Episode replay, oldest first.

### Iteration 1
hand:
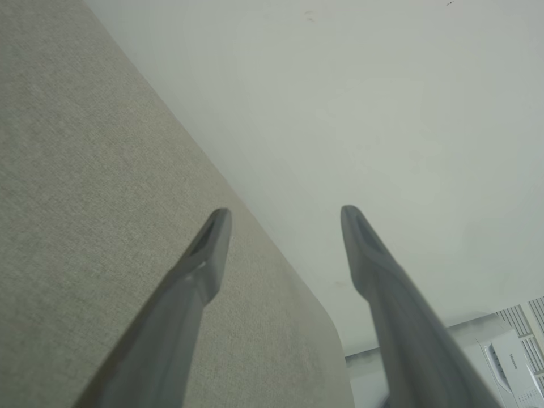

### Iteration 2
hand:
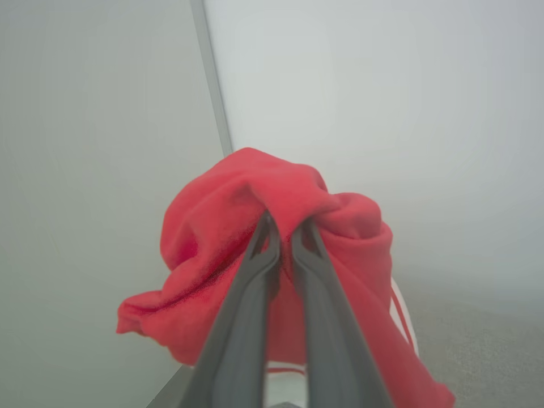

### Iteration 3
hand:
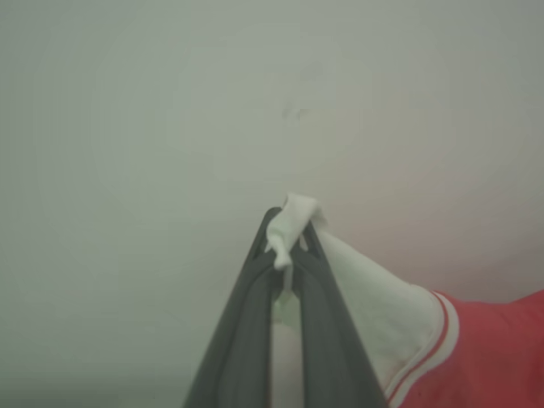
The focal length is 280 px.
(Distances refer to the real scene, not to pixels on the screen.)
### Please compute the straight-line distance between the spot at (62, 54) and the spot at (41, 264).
8.1 in

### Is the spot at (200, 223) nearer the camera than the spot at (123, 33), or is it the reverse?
the spot at (123, 33)

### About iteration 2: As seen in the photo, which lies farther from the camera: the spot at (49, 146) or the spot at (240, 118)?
the spot at (240, 118)

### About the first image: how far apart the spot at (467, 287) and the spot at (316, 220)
27.2 in

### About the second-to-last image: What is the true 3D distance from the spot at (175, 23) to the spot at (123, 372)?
24.4 in

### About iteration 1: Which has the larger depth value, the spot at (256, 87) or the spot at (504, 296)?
the spot at (504, 296)

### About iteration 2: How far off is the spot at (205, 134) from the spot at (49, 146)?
10.1 in

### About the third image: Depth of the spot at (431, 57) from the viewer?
7.7 in

